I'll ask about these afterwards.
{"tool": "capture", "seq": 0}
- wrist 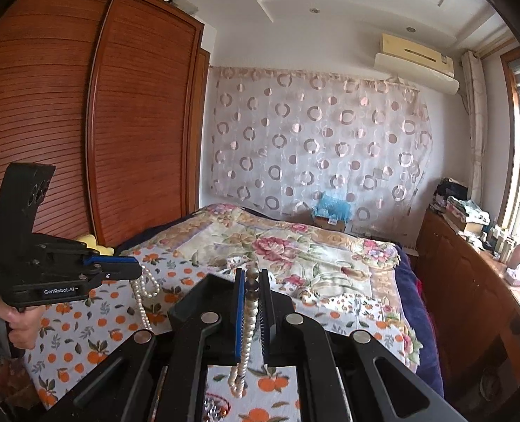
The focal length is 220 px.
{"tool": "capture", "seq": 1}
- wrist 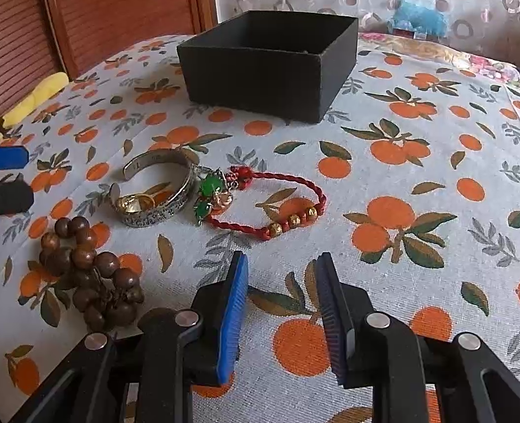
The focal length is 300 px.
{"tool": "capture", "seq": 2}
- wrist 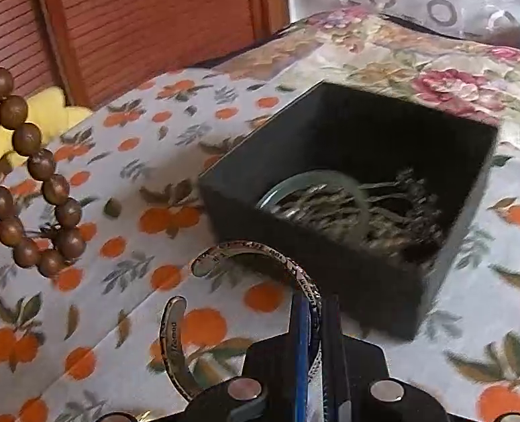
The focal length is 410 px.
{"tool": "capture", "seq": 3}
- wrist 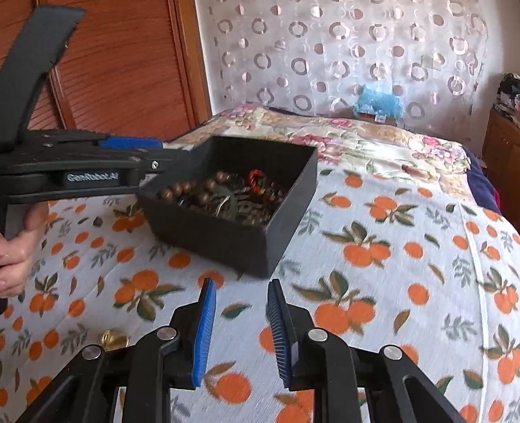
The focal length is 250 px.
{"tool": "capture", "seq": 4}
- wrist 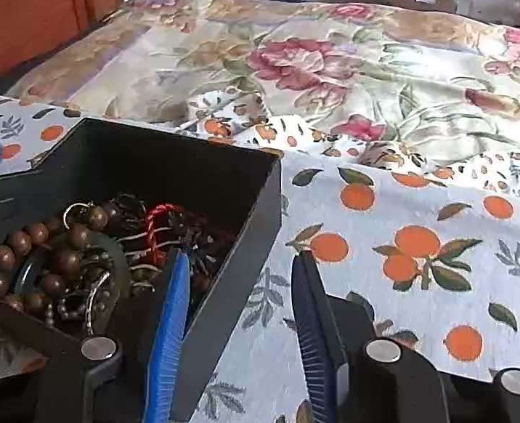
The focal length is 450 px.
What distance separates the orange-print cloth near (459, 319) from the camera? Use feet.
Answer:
0.7 ft
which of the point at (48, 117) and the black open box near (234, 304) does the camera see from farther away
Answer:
The point at (48, 117)
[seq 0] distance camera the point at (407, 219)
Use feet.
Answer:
5.8 ft
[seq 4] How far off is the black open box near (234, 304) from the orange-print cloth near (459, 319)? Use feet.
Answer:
0.4 ft
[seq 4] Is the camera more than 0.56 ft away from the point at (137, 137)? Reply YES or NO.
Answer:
YES
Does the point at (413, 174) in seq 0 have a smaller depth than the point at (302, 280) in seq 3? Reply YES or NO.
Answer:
NO
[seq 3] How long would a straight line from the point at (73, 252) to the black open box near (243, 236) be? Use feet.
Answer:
0.7 ft
